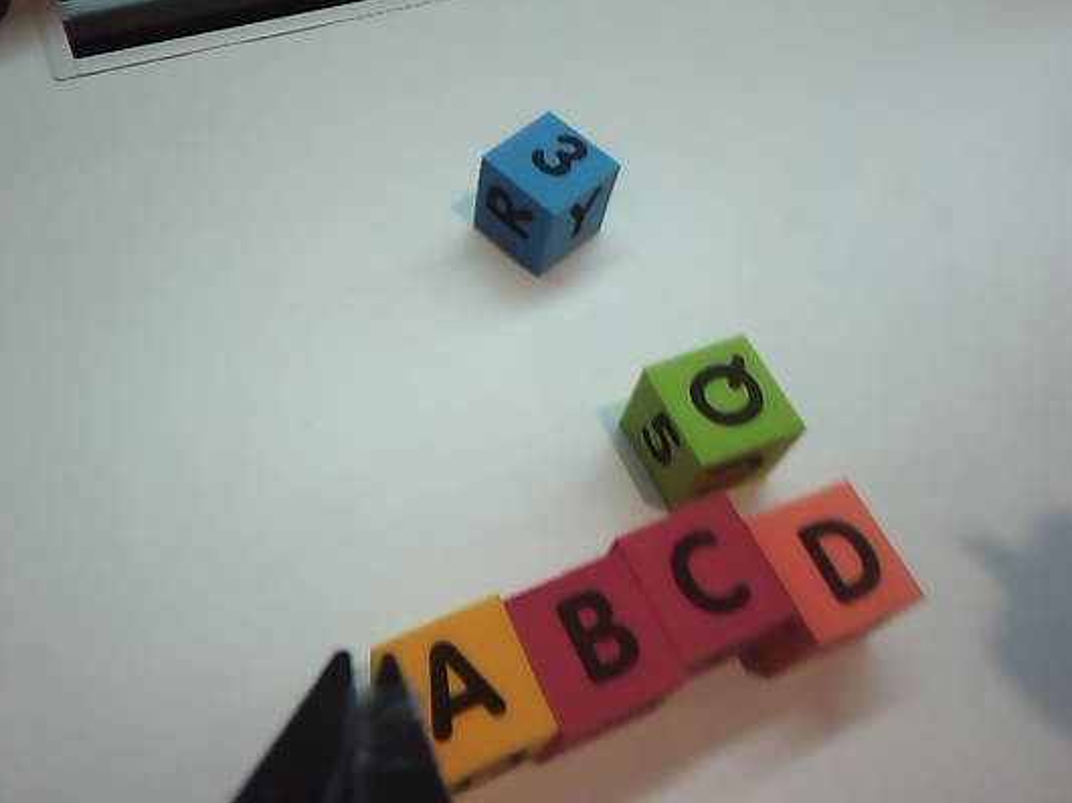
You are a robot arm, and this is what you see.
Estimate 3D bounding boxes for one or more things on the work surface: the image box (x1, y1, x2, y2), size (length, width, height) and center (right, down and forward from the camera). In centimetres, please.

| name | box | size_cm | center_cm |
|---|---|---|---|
| blue letter block | [475, 113, 619, 273] | [5.5, 5.5, 5.0] | [0.4, -10.2, 47.1] |

